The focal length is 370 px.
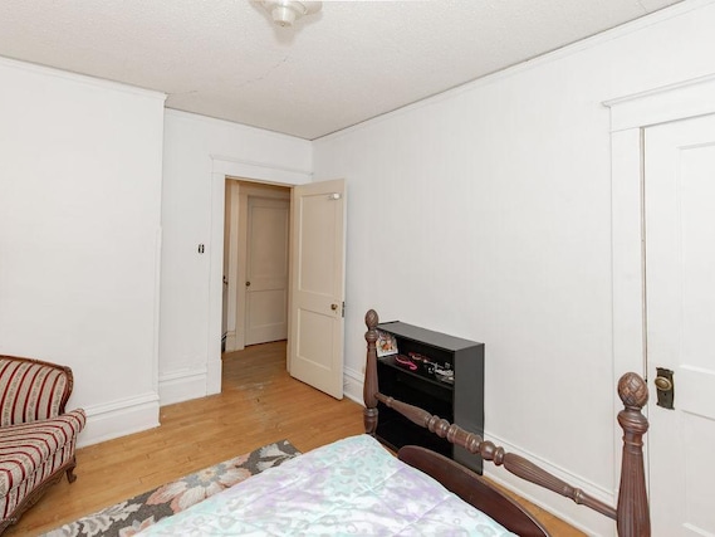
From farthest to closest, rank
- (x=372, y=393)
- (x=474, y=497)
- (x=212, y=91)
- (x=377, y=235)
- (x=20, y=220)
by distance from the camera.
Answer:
(x=377, y=235) → (x=212, y=91) → (x=20, y=220) → (x=372, y=393) → (x=474, y=497)

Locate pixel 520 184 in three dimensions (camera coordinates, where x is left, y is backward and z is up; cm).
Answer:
(-102, -235, 53)

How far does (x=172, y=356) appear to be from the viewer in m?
3.31

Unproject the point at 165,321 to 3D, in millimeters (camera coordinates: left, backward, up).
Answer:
(1743, -3266, -478)

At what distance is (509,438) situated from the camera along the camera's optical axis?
7.90 feet

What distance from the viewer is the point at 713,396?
1681 millimetres

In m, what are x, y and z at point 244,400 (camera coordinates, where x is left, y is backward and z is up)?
(1.08, -3.46, -1.26)

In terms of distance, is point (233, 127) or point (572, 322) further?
point (233, 127)

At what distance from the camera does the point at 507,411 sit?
2418 mm

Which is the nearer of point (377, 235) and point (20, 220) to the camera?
point (20, 220)

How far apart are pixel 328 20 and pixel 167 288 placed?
2.55m

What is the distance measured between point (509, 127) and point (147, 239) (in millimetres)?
2800

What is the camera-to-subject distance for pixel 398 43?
2129 millimetres

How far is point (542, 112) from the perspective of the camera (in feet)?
7.37

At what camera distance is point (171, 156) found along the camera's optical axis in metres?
3.25

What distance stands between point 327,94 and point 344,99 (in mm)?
168

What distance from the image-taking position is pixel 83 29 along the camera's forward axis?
2.02 m

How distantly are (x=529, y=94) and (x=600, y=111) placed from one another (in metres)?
0.44

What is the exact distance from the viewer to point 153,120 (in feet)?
9.57

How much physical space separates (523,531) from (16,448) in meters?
2.31

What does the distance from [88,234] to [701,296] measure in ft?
12.1

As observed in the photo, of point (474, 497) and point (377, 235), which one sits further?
point (377, 235)

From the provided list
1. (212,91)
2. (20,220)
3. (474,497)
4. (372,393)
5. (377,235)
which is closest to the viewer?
(474,497)
